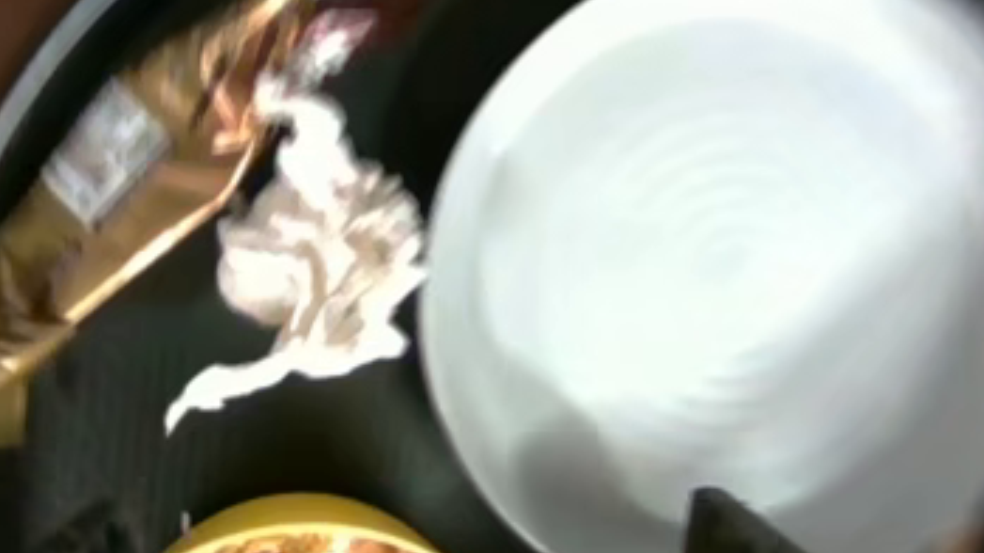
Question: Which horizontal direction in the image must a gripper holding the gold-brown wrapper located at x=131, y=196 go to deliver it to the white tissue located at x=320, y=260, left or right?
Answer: Right

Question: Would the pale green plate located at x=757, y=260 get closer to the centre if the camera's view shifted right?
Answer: Yes

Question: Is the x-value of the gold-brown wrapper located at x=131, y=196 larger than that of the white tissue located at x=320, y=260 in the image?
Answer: No

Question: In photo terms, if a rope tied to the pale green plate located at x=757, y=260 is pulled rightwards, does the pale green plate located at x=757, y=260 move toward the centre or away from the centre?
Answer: Away from the centre

